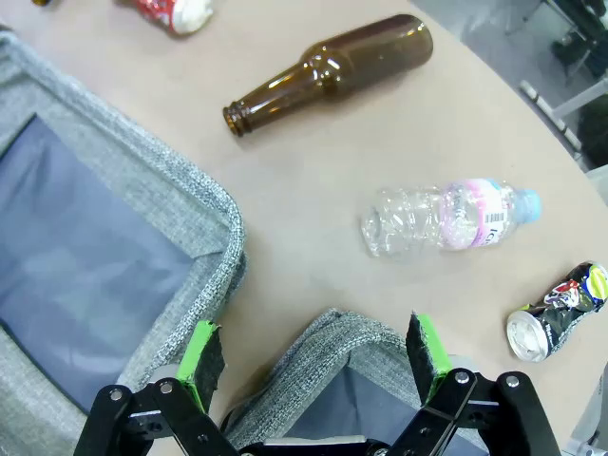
depth check: point (275, 66) beyond point (504, 40)?
A. Yes B. No
Answer:
B
Between point (275, 66) and point (174, 279), how far is it?
A. 20 centimetres B. 12 centimetres
Answer:
A
Let me know the depth of point (376, 34).
A. 25 centimetres B. 51 centimetres
Answer:
A
